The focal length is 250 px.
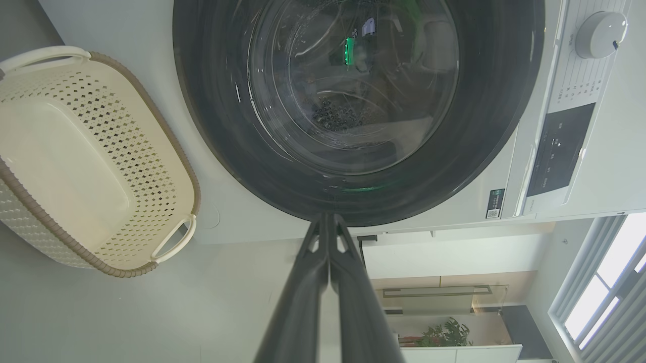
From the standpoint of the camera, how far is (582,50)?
0.31 metres

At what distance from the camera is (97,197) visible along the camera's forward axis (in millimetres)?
371

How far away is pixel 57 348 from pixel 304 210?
419 mm

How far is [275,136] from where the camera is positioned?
0.38 m

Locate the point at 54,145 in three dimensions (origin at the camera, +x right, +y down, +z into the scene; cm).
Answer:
(-37.3, -6.7, 31.9)

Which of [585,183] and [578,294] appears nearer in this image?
[585,183]

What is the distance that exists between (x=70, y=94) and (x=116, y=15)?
127 mm

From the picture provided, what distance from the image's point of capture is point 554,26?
301mm

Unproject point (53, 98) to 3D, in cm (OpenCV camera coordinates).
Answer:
(-37.0, -13.1, 31.2)

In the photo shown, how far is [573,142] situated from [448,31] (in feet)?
0.98

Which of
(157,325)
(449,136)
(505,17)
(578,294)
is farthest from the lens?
(578,294)

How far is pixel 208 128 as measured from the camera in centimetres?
33.7

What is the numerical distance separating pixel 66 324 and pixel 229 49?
470 millimetres

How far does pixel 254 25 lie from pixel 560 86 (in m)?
0.43

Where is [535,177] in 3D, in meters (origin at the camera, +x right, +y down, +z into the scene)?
(0.366, -0.030, 0.420)

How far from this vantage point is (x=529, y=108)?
353mm

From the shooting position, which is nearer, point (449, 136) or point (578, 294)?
point (449, 136)

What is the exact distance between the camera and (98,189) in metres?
0.37

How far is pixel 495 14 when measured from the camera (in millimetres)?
256

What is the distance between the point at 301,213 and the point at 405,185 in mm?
167

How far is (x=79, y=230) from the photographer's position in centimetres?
33.9

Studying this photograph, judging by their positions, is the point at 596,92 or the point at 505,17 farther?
the point at 596,92

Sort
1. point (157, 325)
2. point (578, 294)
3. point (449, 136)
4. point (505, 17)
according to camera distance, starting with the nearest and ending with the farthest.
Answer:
point (505, 17)
point (449, 136)
point (157, 325)
point (578, 294)
